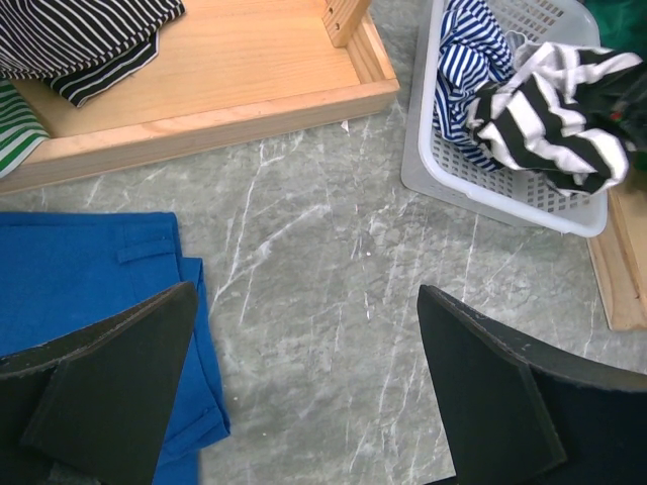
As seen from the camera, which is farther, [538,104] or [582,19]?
[582,19]

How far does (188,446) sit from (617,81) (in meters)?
0.522

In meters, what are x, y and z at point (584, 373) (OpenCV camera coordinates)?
(0.045, 0.022, 0.067)

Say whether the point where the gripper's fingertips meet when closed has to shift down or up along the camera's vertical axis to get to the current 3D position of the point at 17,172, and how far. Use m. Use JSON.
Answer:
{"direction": "up", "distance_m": 0.077}

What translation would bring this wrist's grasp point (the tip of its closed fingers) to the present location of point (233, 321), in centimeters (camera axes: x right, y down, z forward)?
(-8.2, 5.8, 23.9)

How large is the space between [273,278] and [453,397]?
0.315 metres

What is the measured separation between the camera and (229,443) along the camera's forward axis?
0.364 m

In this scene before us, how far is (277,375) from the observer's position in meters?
0.392

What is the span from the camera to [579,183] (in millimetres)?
406

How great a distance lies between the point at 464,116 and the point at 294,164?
8.48 inches

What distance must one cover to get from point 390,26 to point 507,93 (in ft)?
0.734

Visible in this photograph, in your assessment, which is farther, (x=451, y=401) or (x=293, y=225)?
(x=293, y=225)

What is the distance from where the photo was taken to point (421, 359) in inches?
17.88

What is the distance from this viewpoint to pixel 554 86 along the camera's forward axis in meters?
0.409

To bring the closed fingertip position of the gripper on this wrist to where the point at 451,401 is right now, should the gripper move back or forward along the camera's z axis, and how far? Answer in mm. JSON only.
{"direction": "back", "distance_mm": 38}

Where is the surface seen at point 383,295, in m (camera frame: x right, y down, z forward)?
(0.070, 0.058, 0.454)

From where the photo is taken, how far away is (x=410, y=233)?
1.595ft

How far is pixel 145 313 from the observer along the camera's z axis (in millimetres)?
109

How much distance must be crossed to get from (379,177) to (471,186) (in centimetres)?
12.2

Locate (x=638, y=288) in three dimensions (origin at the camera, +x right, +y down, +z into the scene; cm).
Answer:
(43.6, 6.0, 54.0)

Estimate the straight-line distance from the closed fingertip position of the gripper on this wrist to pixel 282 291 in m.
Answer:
0.268

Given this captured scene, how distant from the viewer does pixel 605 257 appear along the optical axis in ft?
1.899

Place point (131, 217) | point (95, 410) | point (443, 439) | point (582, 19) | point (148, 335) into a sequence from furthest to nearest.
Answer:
point (582, 19)
point (443, 439)
point (131, 217)
point (148, 335)
point (95, 410)

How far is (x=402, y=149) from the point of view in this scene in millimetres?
510

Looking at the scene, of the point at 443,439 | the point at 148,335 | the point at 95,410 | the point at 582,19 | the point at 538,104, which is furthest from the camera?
the point at 582,19

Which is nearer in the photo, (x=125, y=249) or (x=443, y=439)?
(x=125, y=249)

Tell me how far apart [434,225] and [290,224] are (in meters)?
0.190
